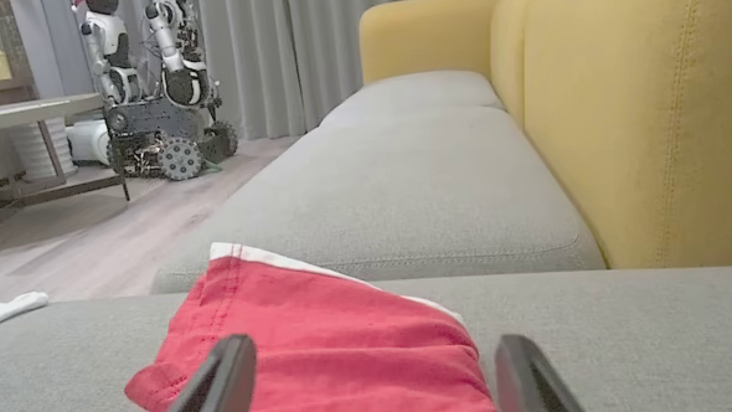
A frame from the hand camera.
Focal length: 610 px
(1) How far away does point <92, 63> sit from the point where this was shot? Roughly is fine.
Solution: Looks like 377 centimetres.
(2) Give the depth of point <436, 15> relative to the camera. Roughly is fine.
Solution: Around 289 centimetres.
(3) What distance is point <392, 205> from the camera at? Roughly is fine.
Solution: Estimated at 80 centimetres.
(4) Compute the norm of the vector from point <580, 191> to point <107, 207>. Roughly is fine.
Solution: 223 centimetres or so.
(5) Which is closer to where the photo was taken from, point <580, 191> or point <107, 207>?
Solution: Point <580, 191> is closest.
